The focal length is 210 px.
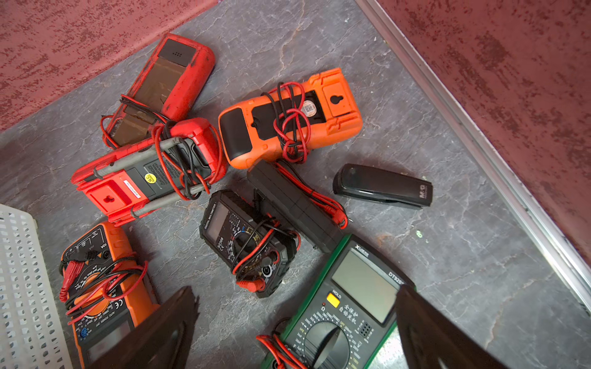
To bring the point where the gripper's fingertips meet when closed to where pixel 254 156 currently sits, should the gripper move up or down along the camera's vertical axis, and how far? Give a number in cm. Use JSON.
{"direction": "up", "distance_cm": 7.7}

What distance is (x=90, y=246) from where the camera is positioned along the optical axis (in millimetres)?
262

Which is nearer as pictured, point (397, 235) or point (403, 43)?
point (397, 235)

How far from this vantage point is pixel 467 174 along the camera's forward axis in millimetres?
249

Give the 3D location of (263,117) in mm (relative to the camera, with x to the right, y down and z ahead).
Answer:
(-34, -70, 245)

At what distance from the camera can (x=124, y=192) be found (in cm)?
25.1

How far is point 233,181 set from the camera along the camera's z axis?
29.4 centimetres

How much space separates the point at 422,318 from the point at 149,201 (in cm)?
29.2

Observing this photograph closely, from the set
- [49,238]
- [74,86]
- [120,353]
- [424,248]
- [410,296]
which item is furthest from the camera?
[74,86]

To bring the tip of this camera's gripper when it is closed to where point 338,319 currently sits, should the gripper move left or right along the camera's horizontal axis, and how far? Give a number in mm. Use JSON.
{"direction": "right", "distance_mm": 46}

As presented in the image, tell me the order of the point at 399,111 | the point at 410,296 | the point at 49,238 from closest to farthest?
the point at 410,296, the point at 399,111, the point at 49,238

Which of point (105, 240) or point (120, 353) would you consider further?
point (105, 240)

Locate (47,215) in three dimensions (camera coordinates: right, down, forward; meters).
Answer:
(-0.388, 0.052, 0.327)

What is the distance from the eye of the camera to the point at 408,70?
0.949 feet

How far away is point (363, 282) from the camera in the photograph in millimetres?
217

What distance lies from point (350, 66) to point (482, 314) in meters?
0.320

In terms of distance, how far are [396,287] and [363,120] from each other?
19.3cm

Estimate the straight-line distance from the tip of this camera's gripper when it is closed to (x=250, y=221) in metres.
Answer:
0.140

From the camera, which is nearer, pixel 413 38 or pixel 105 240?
pixel 105 240

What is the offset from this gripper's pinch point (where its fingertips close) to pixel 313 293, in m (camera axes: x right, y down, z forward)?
(0.022, 0.061, 0.124)

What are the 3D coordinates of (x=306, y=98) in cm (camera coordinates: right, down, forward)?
(1.8, -9.4, 25.5)

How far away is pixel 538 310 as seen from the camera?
21.3 centimetres

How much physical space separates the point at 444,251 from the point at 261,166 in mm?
226

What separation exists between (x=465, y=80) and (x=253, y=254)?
35.5 cm

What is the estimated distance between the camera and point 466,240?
0.773 feet

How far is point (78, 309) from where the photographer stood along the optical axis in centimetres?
23.9

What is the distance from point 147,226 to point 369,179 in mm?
307
